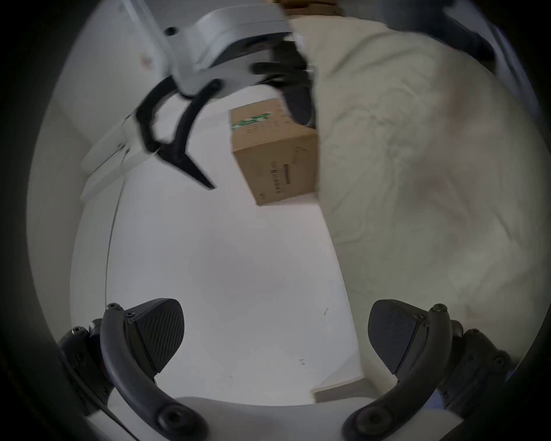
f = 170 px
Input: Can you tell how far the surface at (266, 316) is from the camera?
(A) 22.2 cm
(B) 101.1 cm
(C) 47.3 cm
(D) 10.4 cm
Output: B
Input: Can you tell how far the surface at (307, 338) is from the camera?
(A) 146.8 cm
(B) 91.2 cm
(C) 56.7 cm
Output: B
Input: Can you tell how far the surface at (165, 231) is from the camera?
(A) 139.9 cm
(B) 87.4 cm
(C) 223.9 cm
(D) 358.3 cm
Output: A
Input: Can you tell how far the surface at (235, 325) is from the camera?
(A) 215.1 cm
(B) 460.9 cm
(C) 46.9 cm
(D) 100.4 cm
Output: D
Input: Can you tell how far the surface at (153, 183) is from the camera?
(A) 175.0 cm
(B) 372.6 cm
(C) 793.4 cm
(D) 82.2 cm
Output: A
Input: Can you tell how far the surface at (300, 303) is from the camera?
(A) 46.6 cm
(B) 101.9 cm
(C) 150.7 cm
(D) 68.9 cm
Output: B
